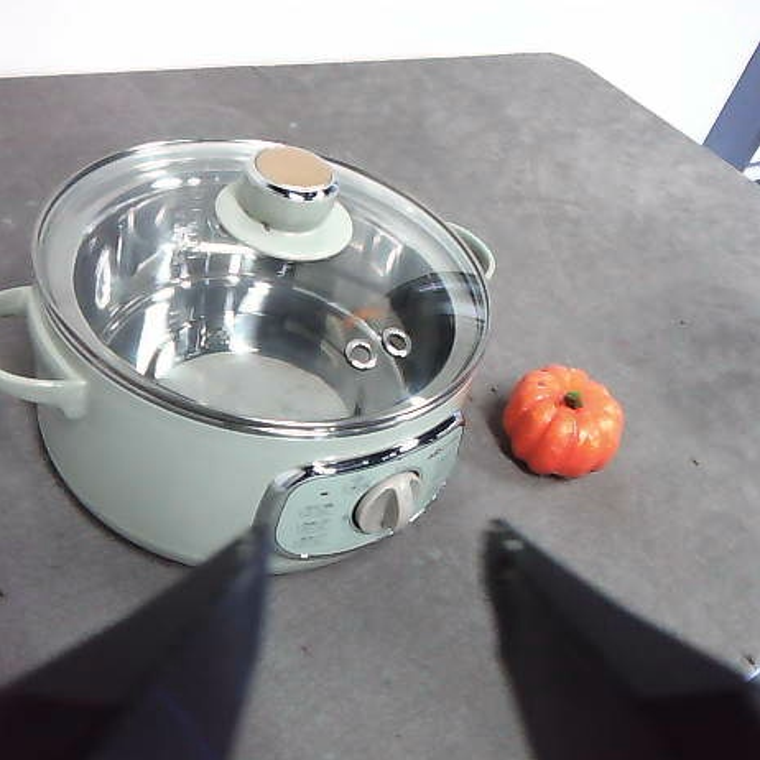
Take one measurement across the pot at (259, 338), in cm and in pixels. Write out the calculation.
Physical span ≈ 24.3 cm
Edge pixels: (35, 236), (450, 470)
Span in the image = √((450 − 35)² + (470 − 236)²) = 476 px
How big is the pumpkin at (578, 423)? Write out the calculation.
Physical span ≈ 8.0 cm
Edge pixels: (504, 413), (621, 429)
Span in the image = √((621 − 504)² + (429 − 413)²) = 118 px
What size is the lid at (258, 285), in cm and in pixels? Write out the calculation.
Physical span ≈ 23.6 cm
Edge pixels: (40, 223), (481, 349)
Span in the image = √((481 − 40)² + (349 − 223)²) = 459 px
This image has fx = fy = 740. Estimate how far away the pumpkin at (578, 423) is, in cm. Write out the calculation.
Depth = focal length × physical span ÷ span in the image = 740 × 8.0 ÷ 118 = 50.2 cm
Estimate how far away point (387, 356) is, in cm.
48.3
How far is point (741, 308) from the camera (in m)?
0.749
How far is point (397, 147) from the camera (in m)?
0.826
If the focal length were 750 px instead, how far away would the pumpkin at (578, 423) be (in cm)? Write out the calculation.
Depth = focal length × physical span ÷ span in the image = 750 × 8.0 ÷ 118 = 50.8 cm
